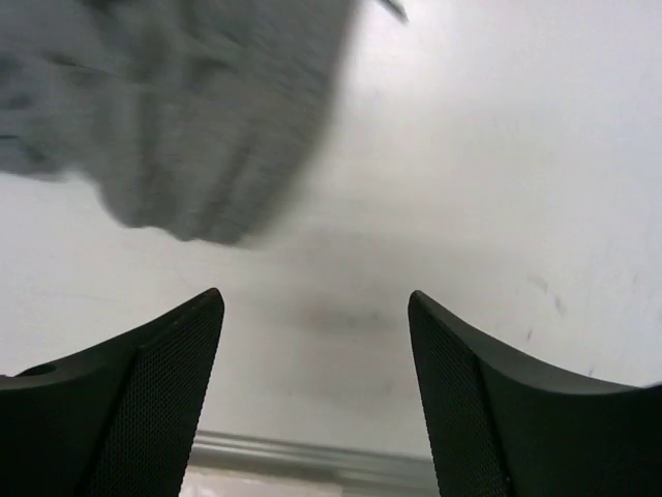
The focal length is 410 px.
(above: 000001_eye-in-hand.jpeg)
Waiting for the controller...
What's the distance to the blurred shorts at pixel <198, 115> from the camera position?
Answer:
22.0 cm
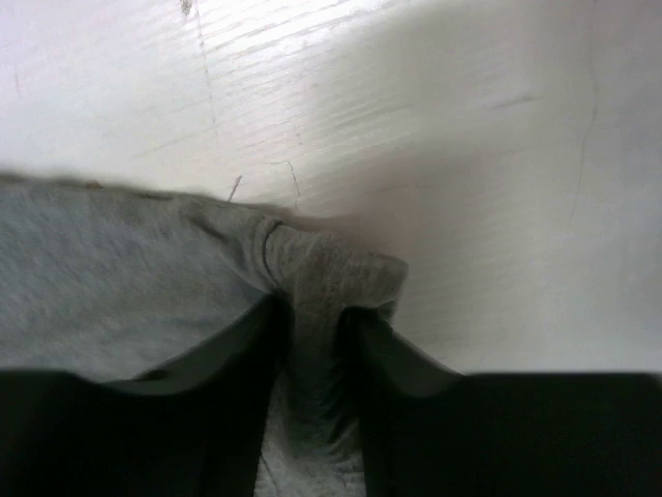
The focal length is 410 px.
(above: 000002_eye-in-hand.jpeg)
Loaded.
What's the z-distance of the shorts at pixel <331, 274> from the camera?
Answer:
12.3 cm
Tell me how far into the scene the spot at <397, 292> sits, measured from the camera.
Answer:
13.7 cm
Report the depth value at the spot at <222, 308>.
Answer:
14.1 cm
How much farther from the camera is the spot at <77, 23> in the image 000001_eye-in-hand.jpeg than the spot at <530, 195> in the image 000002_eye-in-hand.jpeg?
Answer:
8.7 cm
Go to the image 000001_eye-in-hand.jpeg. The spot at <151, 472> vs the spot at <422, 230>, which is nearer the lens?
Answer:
the spot at <151, 472>
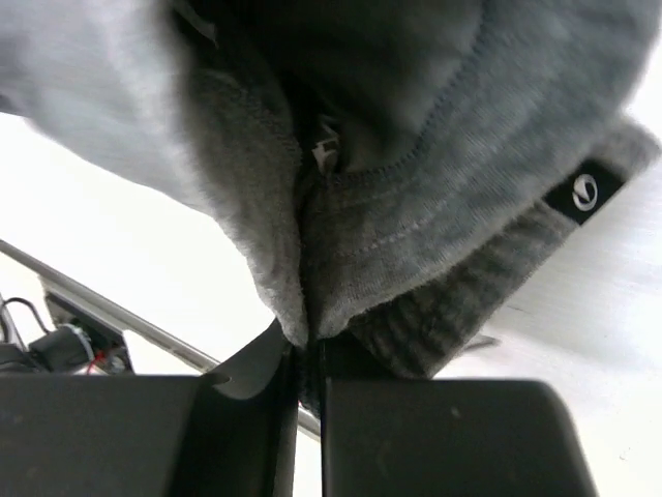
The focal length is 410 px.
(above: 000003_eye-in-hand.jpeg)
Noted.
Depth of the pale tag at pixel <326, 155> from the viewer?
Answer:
17.2 cm
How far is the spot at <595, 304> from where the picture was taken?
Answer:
18.7 cm
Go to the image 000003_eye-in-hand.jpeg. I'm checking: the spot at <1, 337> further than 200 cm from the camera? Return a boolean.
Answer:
false
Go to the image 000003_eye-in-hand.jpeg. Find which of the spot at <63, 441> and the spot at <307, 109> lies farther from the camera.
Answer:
the spot at <307, 109>
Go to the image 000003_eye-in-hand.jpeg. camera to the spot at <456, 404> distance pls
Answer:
3.2 cm
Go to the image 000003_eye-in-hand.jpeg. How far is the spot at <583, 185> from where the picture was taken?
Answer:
14.0 cm
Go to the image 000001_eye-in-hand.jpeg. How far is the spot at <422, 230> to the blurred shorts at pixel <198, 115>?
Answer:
14.1 cm
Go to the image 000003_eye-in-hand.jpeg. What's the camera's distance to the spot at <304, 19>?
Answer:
17.6 cm
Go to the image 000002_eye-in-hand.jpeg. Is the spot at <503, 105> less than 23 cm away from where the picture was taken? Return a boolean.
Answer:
true
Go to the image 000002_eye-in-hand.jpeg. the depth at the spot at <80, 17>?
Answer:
11.2 cm
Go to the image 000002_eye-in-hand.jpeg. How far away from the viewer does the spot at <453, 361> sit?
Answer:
15.6 cm
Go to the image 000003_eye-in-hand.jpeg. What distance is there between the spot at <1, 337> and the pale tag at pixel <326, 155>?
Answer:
86.8 cm
